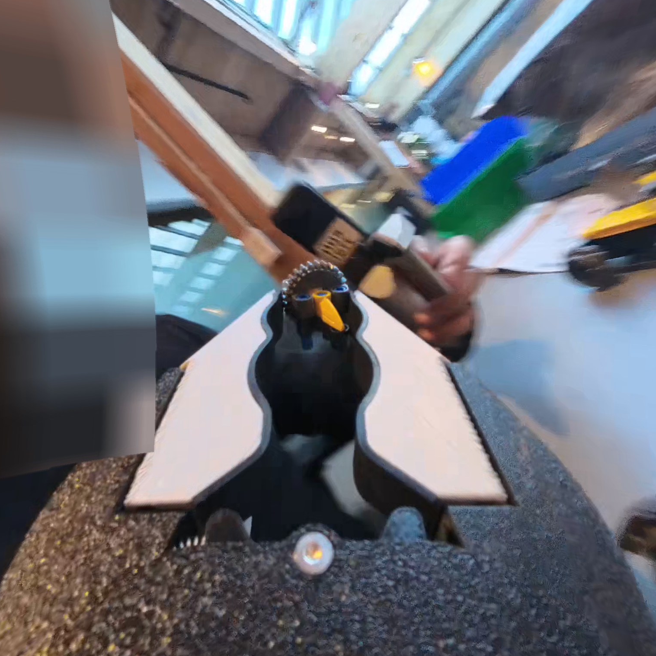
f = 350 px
[request] Depth to the grey gear seen at column 312, row 274, please. A rough figure will do. Reply in plain English.
[reply] About 14cm from the camera.
[request] The black brick assembly seen at column 312, row 364 is further than the surface at column 459, row 495 by how much? A rough figure will do. Reply in plain English.
[reply] I'd say 36cm.
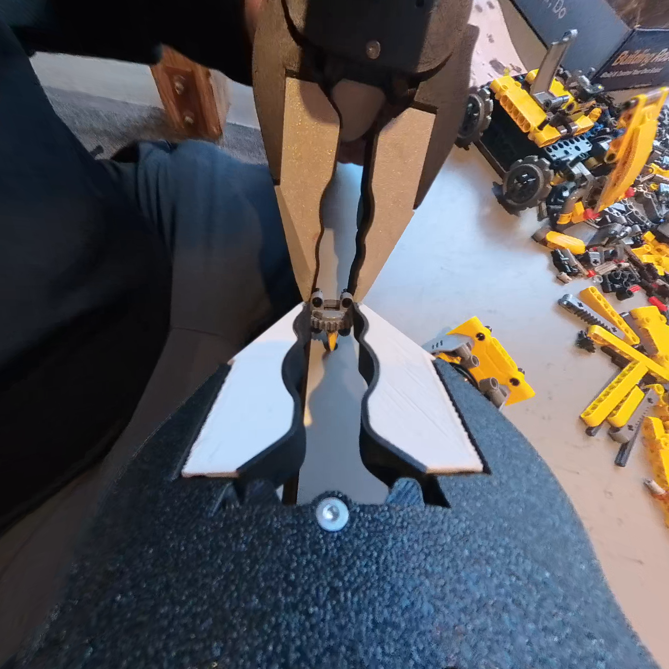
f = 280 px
[request] Depth to the yellow wheeled model seen at column 543, row 127, please. A rough figure will do. Reply in plain English.
[reply] About 23cm from the camera.
[request] The surface at column 103, row 408 is further than the surface at column 276, row 20 by how much? A rough figure will do. Reply in plain English.
[reply] I'd say 8cm.
